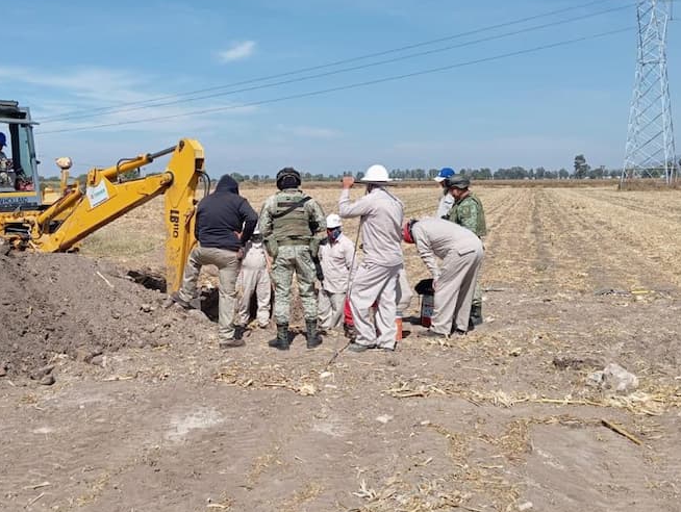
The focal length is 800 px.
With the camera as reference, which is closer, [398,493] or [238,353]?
[398,493]

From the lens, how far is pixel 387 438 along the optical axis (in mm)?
6272

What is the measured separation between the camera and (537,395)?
7530 millimetres

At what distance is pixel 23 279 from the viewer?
9185 millimetres

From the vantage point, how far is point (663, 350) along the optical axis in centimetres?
908

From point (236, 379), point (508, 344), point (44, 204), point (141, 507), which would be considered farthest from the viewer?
point (44, 204)

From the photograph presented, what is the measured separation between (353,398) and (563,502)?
8.31ft

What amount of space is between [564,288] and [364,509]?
10115 millimetres

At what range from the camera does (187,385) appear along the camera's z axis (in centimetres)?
776

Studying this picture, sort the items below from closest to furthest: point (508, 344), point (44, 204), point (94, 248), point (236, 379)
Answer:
point (236, 379) < point (508, 344) < point (44, 204) < point (94, 248)

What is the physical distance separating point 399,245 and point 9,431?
4.66 meters

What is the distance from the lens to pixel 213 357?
8905 millimetres

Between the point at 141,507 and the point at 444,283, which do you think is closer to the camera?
the point at 141,507

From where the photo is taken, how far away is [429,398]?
289 inches

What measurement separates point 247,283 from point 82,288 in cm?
202

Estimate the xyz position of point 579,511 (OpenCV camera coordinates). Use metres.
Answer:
(1.47, 1.57, 5.10)

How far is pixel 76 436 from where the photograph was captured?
249 inches

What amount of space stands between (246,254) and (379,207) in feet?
6.01

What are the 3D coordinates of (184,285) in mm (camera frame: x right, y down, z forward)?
(-2017, 384, 10299)

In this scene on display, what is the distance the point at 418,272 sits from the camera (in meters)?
17.1

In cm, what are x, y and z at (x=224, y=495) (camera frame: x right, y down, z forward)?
(-75, 154, 519)

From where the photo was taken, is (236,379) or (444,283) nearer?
(236,379)

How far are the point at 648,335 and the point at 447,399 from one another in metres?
3.63
